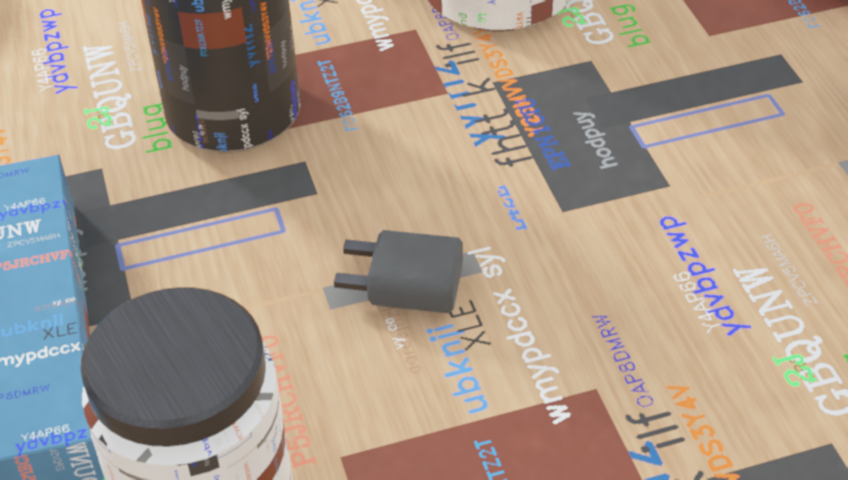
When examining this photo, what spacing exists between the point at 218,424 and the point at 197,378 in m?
0.02

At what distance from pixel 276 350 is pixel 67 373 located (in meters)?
0.10

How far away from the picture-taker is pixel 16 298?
628 mm

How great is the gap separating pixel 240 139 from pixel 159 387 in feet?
0.84

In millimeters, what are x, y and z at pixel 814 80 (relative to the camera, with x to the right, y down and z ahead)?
(215, -88, 775)

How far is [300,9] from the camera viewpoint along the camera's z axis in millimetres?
831

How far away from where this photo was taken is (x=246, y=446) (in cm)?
51.3

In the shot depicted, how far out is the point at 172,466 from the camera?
19.74 inches

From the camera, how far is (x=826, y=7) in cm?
82.1

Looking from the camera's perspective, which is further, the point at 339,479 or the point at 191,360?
the point at 339,479

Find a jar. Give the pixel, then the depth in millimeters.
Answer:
[183, 391], 498 millimeters

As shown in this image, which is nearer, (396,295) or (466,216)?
(396,295)

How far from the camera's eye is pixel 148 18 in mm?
697

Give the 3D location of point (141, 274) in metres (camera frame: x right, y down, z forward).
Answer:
(-0.138, 0.017, 0.686)

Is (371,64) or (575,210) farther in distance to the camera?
(371,64)

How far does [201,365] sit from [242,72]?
0.776 feet

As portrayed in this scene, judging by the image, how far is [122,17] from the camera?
2.720 feet

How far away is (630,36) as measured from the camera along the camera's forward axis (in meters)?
0.81
